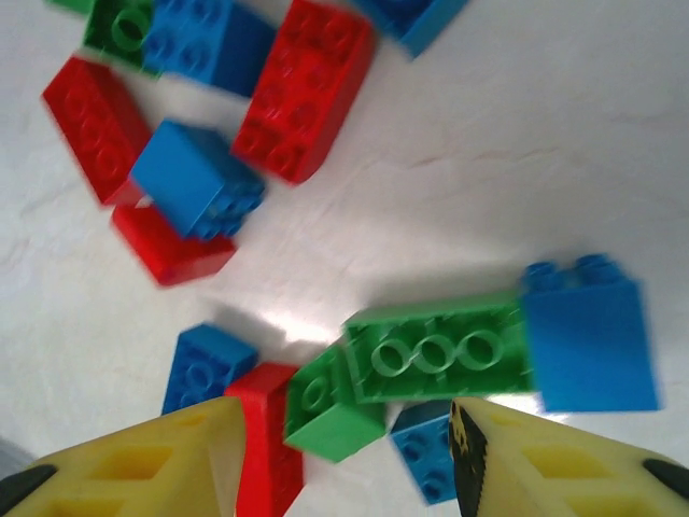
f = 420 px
Which direction, right or left in the image, do you nudge the blue lego seen at (587, 334) to move it farther from the blue brick seen at (205, 191)?
=> Right
Does hugging the left side of the frame give more or less clearance from the blue brick seen at (205, 191) than hugging the right side?
=> Less
If a detector's box for the red lego seen at (321, 53) landed squarely on the blue lego seen at (587, 334), is the box displaced to the right or left of where it belongs?
=> Right
